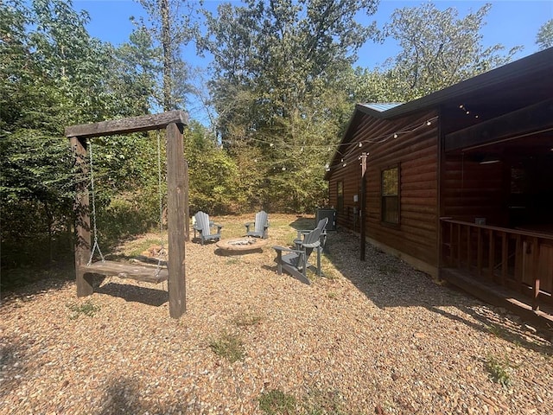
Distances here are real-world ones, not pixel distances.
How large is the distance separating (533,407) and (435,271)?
2.85 m

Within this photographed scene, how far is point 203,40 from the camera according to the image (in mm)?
20125

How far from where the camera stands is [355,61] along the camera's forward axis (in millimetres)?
20375

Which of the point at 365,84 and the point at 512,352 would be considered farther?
the point at 365,84

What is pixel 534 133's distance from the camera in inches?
113

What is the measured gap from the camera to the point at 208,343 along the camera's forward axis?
2.61 m

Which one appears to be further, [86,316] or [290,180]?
[290,180]

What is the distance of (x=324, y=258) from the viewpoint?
622cm

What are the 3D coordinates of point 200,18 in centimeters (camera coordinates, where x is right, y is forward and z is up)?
(-498, 1684, 1229)

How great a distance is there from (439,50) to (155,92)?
20148 mm

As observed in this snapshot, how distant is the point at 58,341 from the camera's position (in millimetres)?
2664

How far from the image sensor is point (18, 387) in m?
2.03

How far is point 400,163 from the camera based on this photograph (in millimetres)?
5879

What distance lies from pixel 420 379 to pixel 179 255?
8.72 feet

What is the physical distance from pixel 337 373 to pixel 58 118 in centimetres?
485

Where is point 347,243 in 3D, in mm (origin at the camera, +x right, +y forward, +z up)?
(2212, 8031, -1113)

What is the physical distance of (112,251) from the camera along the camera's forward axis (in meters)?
6.46

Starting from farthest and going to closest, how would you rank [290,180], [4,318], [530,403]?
[290,180]
[4,318]
[530,403]

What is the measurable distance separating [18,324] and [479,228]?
5.93 metres

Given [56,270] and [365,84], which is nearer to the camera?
[56,270]

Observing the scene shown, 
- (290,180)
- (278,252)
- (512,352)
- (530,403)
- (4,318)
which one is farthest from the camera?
(290,180)

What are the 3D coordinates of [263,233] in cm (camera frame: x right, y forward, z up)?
(-40, 819, -83)

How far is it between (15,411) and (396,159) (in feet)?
22.3
